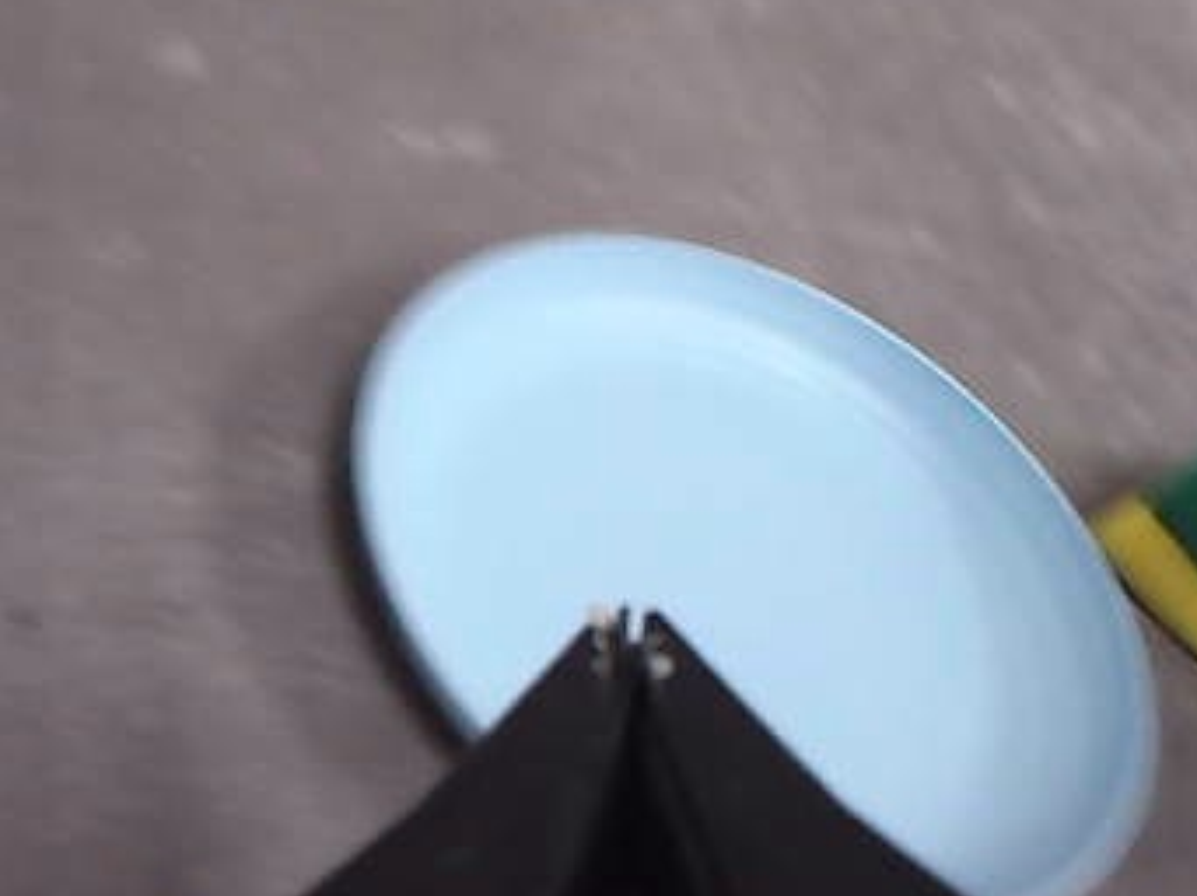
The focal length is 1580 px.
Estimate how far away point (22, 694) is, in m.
0.29
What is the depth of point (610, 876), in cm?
11.1
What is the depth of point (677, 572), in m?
0.38
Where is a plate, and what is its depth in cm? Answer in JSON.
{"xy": [596, 421], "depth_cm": 40.5}
